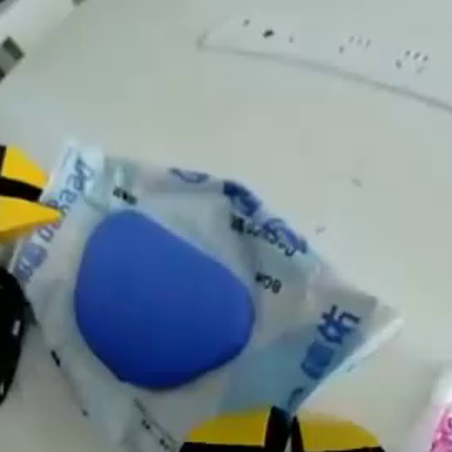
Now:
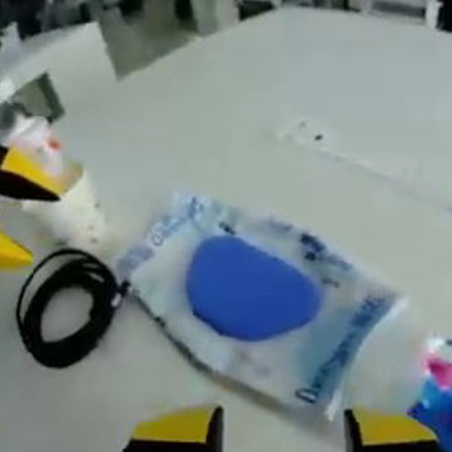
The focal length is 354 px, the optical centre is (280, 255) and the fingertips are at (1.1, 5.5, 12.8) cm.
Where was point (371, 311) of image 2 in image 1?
[336, 340]
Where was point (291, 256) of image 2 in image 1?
[210, 230]
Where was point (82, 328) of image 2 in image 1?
out of view
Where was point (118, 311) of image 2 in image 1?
[23, 341]
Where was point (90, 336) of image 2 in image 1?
[2, 375]
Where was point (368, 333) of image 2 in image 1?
[331, 386]
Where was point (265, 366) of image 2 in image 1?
[170, 435]
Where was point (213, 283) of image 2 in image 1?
[106, 294]
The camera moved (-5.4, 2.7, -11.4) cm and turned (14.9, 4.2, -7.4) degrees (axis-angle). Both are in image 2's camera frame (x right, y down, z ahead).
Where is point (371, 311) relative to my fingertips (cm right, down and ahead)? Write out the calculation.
Same point in image 1: (336, 340)
Lens distortion: small
Without the rotation = (336, 340) rotated by (-14.9, -4.2, 7.4) degrees = (295, 451)
Disparity in y = 451 - 311 = 140 px
Pixels from centre = 451 - 255 = 196 px
Depth = (focal length * move down - pixels from centre * move ahead) / disparity = (354 * 2.7 - 196 * (-11.4)) / 140 = (955.8 - (-2234.4)) / 140 = 3190.2 / 140 = 22.8 cm
Right of the camera: about 6.1 cm
Down from the camera: about 3.7 cm
From the fingertips = (right, down, depth) - fingertips = (6.1, 3.7, 22.8) - (1.1, 5.5, 12.8) = (5.0, -1.8, 10.0) cm
If I closed now, would that point be between the fingertips? no
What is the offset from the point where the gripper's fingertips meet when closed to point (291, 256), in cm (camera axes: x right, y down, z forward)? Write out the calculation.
Same point in image 1: (210, 230)
Lens distortion: small
Without the rotation = (210, 230) rotated by (-14.9, -4.2, 7.4) degrees = (179, 312)
Disparity in x = 179 - 291 = -112 px
Pixels from centre = 179 - 280 = -101 px
Depth = (focal length * move right - pixels from centre * move ahead) / disparity = (354 * (-5.4) - (-101) * (-11.4)) / (-112) = (-1911.6 - 1151.4) / (-112) = -3063 / (-112) = 27.3 cm
Right of the camera = (x - centre x) * depth / focal length = (291 - 280) * 27.3 / 354 = 0.8 cm
Down from the camera = (y - centre y) * depth / focal length = (256 - 255) * 27.3 / 354 = 0.1 cm
From the fingertips = (right, down, depth) - fingertips = (0.8, 0.1, 27.3) - (1.1, 5.5, 12.8) = (-0.3, -5.4, 14.5) cm
If I closed now, would that point be between the fingertips? no
